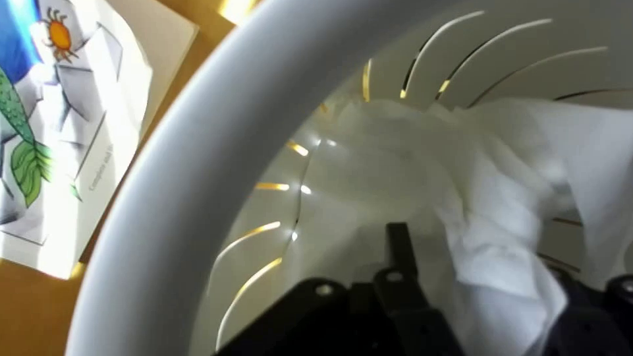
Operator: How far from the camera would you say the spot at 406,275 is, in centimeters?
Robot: About 12.6 centimeters from the camera.
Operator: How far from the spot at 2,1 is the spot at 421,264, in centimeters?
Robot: Looks like 16.6 centimeters.
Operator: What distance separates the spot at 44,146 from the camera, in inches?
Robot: It's roughly 8.0 inches from the lens.
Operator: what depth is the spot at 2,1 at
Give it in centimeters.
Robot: I'd estimate 17.5 centimeters.
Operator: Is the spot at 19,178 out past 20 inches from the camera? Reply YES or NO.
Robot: NO.
